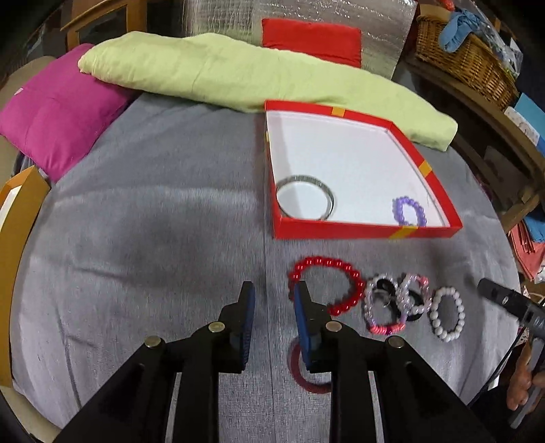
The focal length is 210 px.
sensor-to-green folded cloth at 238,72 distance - 27.9 cm
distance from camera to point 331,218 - 20.7 cm
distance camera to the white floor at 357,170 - 26.1 cm
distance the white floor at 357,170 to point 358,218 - 9.0 cm
